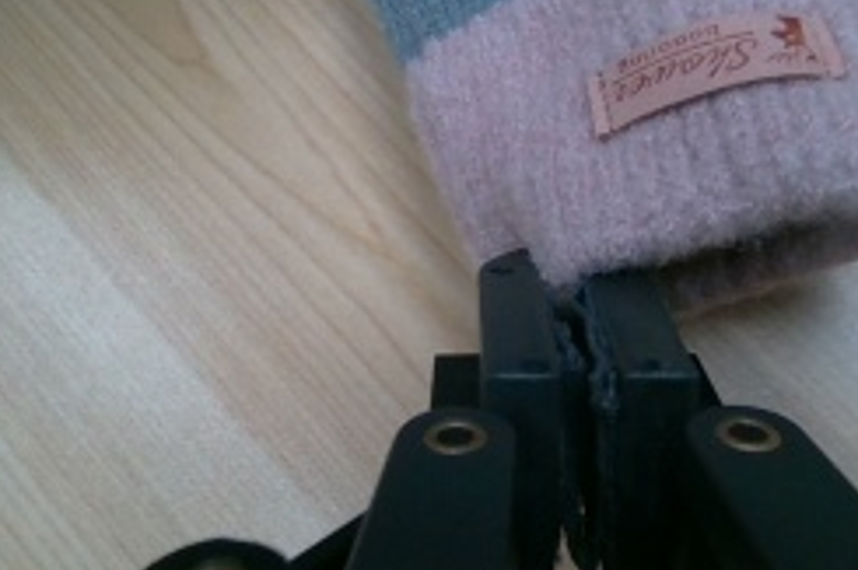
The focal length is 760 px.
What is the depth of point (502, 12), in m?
0.121
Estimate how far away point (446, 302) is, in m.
0.131
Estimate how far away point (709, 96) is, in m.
0.102
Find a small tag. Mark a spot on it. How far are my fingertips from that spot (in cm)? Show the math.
Where the fingertips would meet: at (552, 302), depth: about 11.2 cm
Small tag: at (737, 50), depth: about 10.2 cm
Forward = object depth - fingertip depth = 10.2 - 11.2 = -1.0 cm
Right of the fingertips: about 2.4 cm
Down from the fingertips: about -3.4 cm
Distance = sqrt(forward^2 + right^2 + down^2) = sqrt((-1.0)^2 + 2.4^2 + (-3.4)^2) = 4.3 cm
